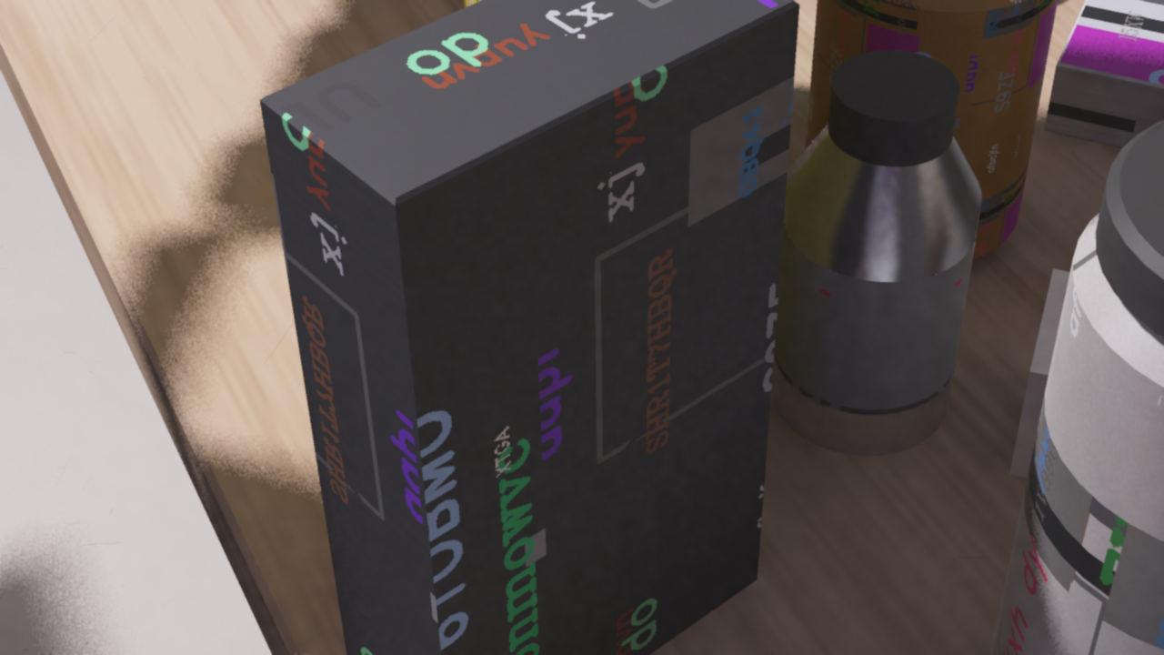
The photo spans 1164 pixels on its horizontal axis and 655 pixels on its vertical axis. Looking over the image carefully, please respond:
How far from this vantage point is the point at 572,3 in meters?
0.341

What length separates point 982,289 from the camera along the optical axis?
0.531 m

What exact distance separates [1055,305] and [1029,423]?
0.032m

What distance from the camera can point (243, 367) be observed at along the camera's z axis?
51.1cm

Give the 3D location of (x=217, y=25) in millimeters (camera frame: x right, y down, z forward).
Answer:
(-128, -106, 645)

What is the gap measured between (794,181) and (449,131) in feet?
0.521

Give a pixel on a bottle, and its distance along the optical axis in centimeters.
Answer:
(876, 260), 43.8 centimeters

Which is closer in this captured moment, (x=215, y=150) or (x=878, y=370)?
(x=878, y=370)

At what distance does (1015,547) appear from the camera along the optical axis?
0.383 meters

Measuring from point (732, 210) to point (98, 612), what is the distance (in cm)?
119.2

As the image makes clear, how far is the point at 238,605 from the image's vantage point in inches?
57.27

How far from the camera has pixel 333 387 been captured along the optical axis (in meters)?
0.354

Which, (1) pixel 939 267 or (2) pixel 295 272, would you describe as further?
(1) pixel 939 267

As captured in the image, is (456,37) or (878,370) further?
(878,370)

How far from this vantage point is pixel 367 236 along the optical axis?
0.310 meters

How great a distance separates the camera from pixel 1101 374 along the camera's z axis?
32.4cm

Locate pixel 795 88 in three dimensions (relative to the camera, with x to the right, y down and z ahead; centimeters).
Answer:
(7.1, -7.9, 61.0)

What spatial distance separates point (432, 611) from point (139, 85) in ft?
1.017
